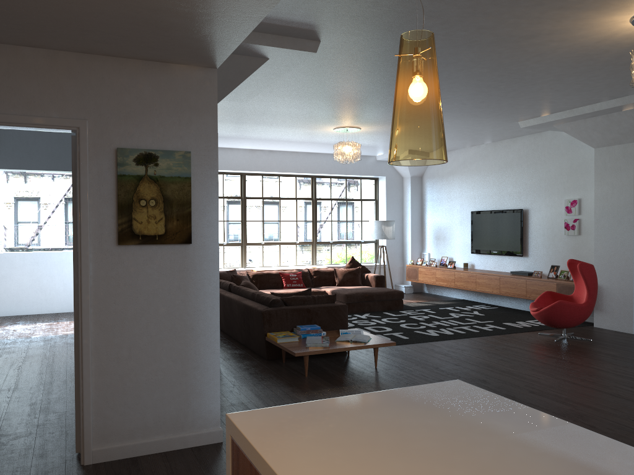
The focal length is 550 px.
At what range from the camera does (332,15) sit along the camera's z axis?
4006 mm

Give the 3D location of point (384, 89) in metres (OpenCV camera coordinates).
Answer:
(0.77, -1.67, 6.20)

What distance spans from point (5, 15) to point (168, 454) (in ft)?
8.75

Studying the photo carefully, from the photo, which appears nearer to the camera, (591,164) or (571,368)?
(571,368)

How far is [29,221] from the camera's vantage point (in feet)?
77.0

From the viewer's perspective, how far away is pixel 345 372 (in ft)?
17.8

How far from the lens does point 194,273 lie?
361 centimetres

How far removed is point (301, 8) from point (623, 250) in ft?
19.0

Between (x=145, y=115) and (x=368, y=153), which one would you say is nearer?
(x=145, y=115)

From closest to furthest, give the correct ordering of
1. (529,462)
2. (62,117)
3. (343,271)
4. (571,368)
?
(529,462), (62,117), (571,368), (343,271)

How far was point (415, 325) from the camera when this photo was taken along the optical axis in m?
8.02

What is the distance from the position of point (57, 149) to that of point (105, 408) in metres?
3.41

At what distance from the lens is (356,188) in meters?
12.2

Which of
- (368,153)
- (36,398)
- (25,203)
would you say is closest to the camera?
(36,398)

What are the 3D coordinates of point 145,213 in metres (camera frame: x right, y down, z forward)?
(-1.08, -0.15, 3.45)

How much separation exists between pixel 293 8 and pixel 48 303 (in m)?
7.54

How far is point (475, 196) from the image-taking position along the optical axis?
10.5 metres

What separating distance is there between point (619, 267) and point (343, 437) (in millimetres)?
7196

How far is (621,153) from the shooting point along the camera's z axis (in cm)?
741

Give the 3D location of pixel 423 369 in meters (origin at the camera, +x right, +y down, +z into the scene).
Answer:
(1.08, 1.33, 5.54)

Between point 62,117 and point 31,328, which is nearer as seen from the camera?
point 62,117

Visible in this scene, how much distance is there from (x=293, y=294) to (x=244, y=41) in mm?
3189

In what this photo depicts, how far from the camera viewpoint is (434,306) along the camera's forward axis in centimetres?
989
